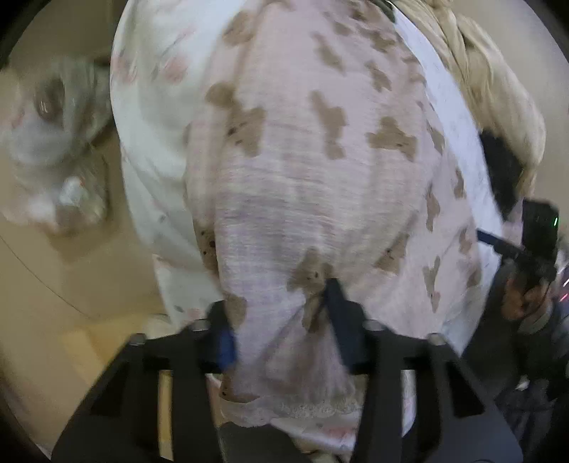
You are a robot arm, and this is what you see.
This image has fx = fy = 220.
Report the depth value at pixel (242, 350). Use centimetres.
Approximately 8.4 cm.
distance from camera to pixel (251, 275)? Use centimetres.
Approximately 8.9 cm.
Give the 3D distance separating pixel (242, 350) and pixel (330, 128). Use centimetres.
Approximately 11.9 cm.
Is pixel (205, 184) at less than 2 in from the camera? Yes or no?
No.
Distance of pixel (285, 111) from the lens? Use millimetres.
Approximately 98 mm.
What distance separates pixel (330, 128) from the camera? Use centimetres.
Approximately 10.9 cm.
